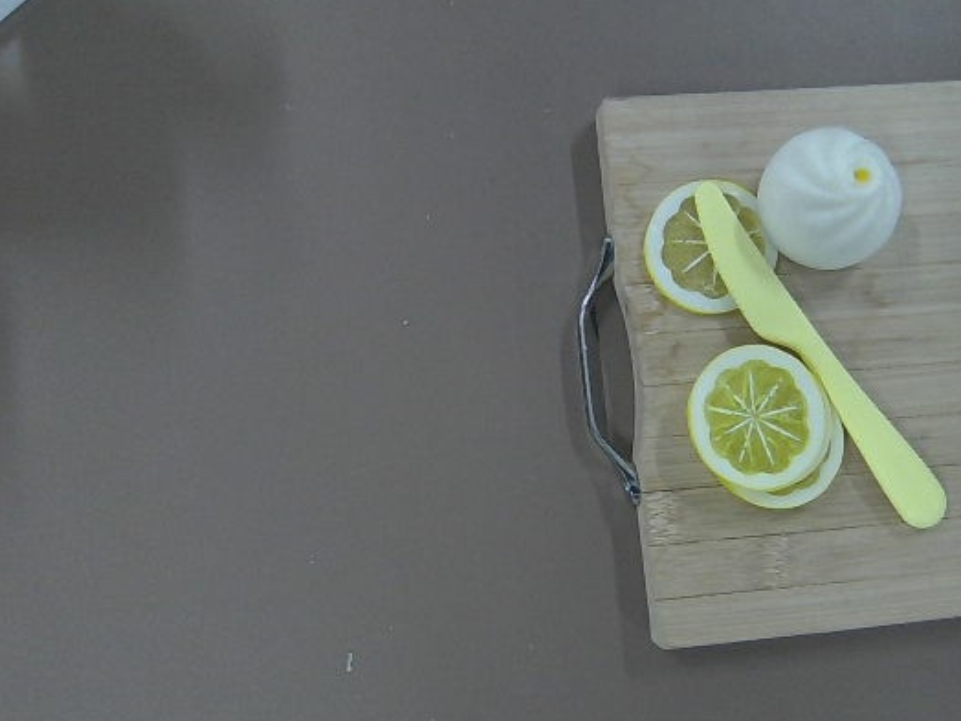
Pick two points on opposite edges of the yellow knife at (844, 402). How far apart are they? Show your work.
True size ≈ 16.8 cm
Edge pixels: (697, 206), (934, 523)
Apparent size = √((934 − 697)² + (523 − 206)²) = 396 px
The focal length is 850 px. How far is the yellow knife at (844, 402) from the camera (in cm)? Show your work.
Depth = focal length × true size / apparent size = 850 × 16.8 / 396 = 36.1 cm
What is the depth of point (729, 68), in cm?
39.7
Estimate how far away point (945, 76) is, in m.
0.406
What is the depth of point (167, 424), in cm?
35.8
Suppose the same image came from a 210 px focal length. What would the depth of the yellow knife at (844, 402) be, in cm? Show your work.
Depth = focal length × true size / apparent size = 210 × 16.8 / 396 = 8.9 cm
